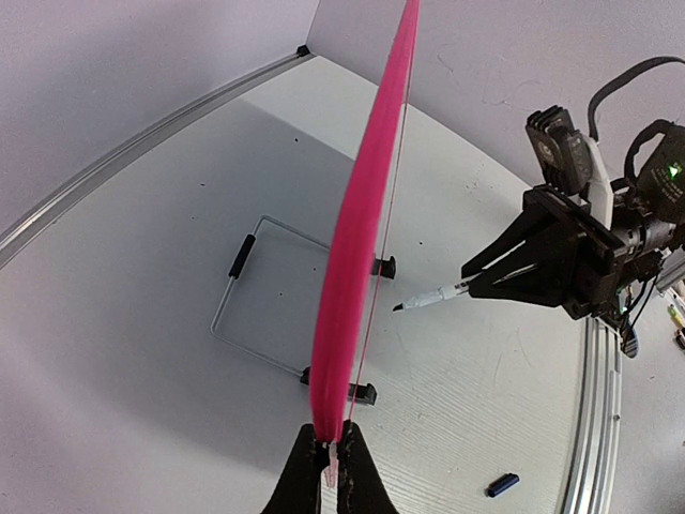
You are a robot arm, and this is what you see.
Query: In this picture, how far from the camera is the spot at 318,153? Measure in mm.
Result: 535 mm
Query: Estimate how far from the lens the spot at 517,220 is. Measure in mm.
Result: 251 mm
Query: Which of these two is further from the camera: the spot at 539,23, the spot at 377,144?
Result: the spot at 539,23
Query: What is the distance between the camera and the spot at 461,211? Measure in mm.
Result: 562 mm
